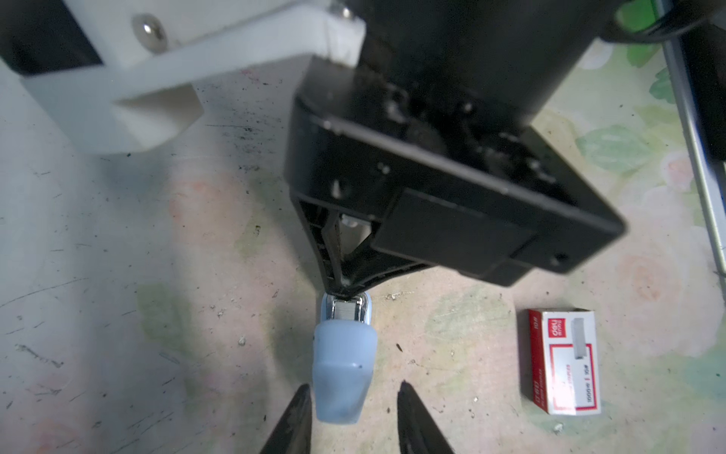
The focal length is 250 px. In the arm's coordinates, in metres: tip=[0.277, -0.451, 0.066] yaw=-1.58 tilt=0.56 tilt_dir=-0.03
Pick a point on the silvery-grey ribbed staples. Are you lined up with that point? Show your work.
Silvery-grey ribbed staples: pixel (346, 313)
Where the gripper would land: (350, 378)
Offset right in the picture ≈ -0.001 m
Offset up in the picture ≈ 0.023 m
Picture right, in the arm's axes = (cos(yaw), sin(yaw)) = (cos(-1.58), sin(-1.58)) = (-0.009, -1.000)
Picture up, in the arm's axes = (-sin(yaw), cos(yaw)) = (1.000, -0.009)
Move = offset right · picture right + offset up · picture up = -0.001 · (-0.009, -1.000) + 0.023 · (1.000, -0.009) = (0.023, 0.001) m
New position = tip + move = (0.277, -0.451) + (0.023, 0.001) = (0.300, -0.450) m
Distance to move = √(0.023² + 0.001²) = 0.023 m
Lined up (within 0.02 m)? 0.023 ≥ 0.02, so no
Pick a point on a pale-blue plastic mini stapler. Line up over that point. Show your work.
Pale-blue plastic mini stapler: pixel (343, 365)
Where the gripper would land: (350, 378)
Offset right in the picture ≈ -0.002 m
Offset up in the picture ≈ 0.006 m
Picture right, in the arm's axes = (cos(yaw), sin(yaw)) = (cos(-1.58), sin(-1.58)) = (-0.009, -1.000)
Picture up, in the arm's axes = (-sin(yaw), cos(yaw)) = (1.000, -0.009)
Move = offset right · picture right + offset up · picture up = -0.002 · (-0.009, -1.000) + 0.006 · (1.000, -0.009) = (0.006, 0.002) m
New position = tip + move = (0.277, -0.451) + (0.006, 0.002) = (0.283, -0.449) m
Distance to move = √(0.006² + 0.002²) = 0.006 m
Lined up before the move (within 0.02 m)? 0.006 < 0.02, so yes
